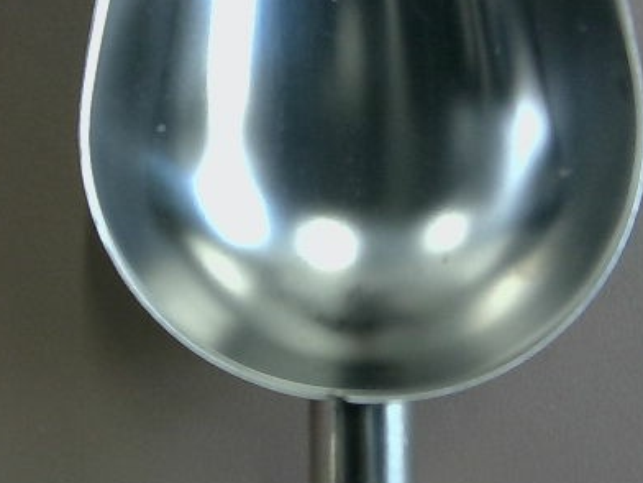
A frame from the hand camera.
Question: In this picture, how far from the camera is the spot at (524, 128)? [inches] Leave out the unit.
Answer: 6.1

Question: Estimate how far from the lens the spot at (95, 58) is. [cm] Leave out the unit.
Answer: 14.6

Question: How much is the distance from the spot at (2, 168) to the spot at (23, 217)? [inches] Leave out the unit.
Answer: 0.5

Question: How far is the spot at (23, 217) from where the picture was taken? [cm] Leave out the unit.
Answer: 17.4

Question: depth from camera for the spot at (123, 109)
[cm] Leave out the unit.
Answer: 14.8

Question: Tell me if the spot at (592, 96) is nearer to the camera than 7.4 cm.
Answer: No

